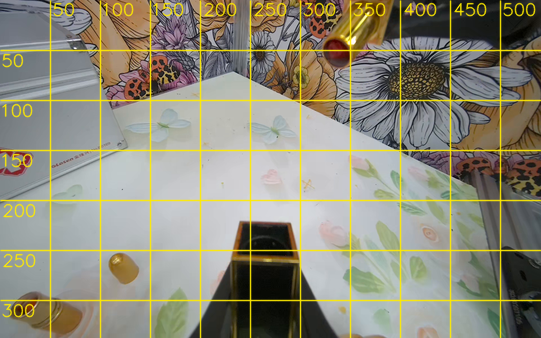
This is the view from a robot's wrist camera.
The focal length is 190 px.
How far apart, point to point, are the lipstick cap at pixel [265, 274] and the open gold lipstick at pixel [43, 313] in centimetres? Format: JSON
{"result_cm": 20.7}

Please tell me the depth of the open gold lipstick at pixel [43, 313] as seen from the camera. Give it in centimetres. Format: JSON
{"result_cm": 14.9}

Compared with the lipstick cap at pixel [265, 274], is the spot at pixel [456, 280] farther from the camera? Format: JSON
{"result": true}

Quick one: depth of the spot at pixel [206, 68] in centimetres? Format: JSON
{"result_cm": 61.9}

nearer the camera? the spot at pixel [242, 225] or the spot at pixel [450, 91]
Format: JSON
{"result": "spot at pixel [242, 225]"}

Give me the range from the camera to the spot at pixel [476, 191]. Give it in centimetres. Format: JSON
{"result_cm": 40.3}

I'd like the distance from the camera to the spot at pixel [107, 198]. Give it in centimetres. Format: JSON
{"result_cm": 27.4}

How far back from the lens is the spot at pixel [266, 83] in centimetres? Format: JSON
{"result_cm": 68.9}

